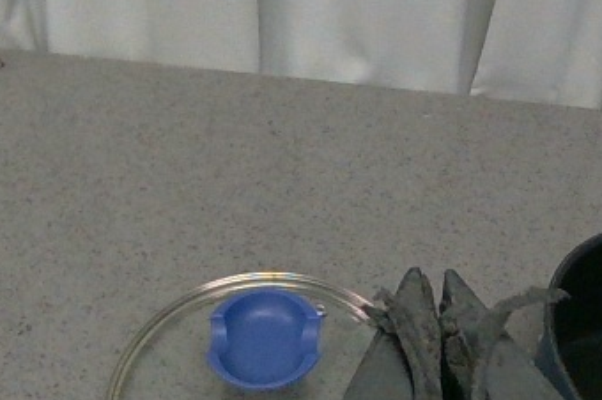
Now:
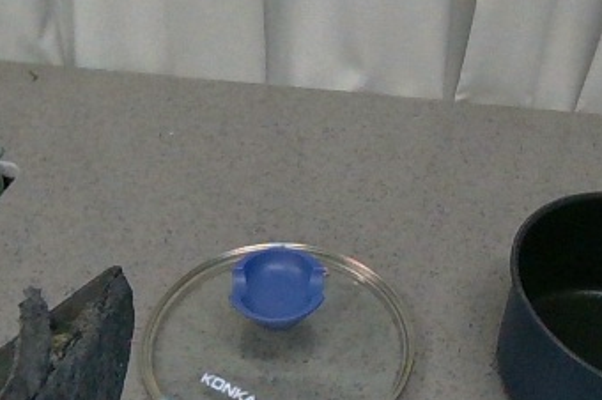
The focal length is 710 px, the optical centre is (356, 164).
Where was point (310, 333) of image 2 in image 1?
[303, 386]
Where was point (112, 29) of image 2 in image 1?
[88, 11]
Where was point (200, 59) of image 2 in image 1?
[187, 46]
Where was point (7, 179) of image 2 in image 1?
out of view
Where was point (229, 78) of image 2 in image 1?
[219, 68]
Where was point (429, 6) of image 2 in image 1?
out of view
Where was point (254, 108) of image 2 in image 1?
[245, 104]
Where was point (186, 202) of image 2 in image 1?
[165, 218]
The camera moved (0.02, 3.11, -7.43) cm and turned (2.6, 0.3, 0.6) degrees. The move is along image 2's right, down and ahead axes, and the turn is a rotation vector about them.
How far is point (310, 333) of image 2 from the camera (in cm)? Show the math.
Same point in image 1: (303, 386)
Lens distortion: small
With the camera's turn undone = (303, 386) rotated by (-2.6, -0.3, -0.6) degrees = (301, 423)
Parallax in y = 423 - 333 = 90 px
Pixels from centre = 423 - 164 = 259 px
Depth = (focal length × move down - pixels from centre × move ahead) / parallax = (710 × 3.11 - 259 × (-7.43)) / 90 = (2208.1 - (-1924.37)) / 90 = 4132.47 / 90 = 45.9 cm
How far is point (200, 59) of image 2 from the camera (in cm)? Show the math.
Same point in image 1: (187, 46)
Lens distortion: small
With the camera's turn undone = (187, 46) rotated by (-2.6, -0.3, -0.6) degrees = (183, 81)
Parallax in y = 81 - 59 = 22 px
Pixels from centre = 81 - 164 = -83 px
Depth = (focal length × move down - pixels from centre × move ahead) / parallax = (710 × 3.11 - (-83) × (-7.43)) / 22 = (2208.1 - 616.69) / 22 = 1591.41 / 22 = 72.3 cm
